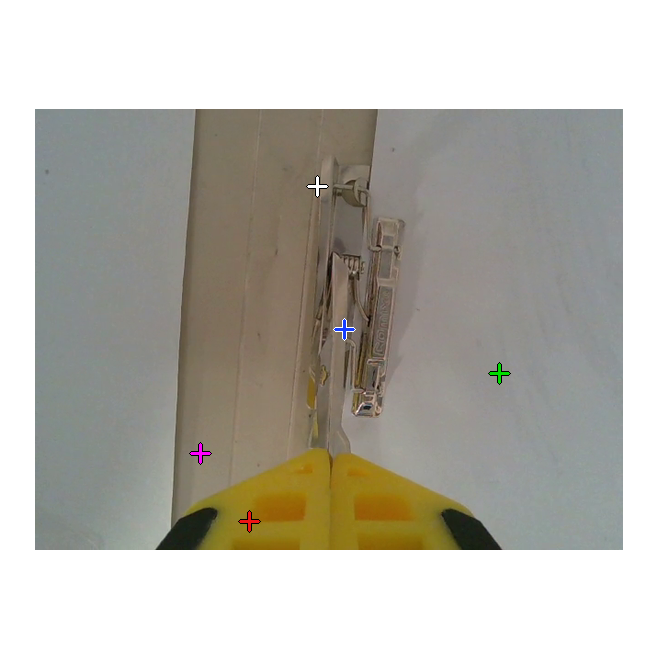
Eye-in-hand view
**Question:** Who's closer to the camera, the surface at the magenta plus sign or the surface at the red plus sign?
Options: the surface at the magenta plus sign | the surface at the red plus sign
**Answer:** the surface at the red plus sign

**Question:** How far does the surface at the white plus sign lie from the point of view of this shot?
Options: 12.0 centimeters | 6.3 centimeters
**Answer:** 12.0 centimeters

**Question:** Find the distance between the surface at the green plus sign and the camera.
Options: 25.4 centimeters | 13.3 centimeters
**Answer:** 13.3 centimeters

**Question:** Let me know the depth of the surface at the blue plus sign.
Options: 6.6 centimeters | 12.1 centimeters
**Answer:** 12.1 centimeters

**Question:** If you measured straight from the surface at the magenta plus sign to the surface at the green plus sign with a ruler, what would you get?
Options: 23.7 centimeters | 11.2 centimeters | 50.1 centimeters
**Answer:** 11.2 centimeters

